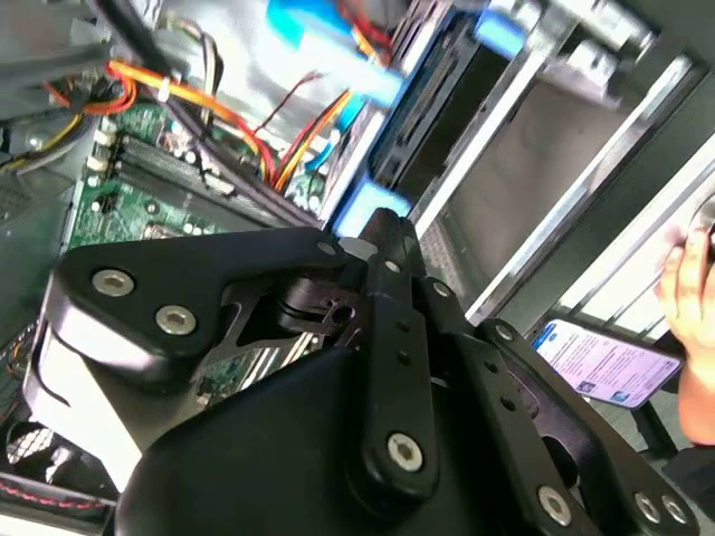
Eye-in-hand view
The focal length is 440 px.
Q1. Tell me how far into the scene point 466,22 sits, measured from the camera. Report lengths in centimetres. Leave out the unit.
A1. 15.3

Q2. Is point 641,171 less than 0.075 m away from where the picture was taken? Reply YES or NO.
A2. NO.

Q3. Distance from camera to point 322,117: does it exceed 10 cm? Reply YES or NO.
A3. YES.

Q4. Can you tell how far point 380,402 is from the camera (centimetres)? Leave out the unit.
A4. 7.1

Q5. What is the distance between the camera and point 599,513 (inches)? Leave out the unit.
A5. 3.4

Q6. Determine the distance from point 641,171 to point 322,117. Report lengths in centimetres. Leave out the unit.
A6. 16.1

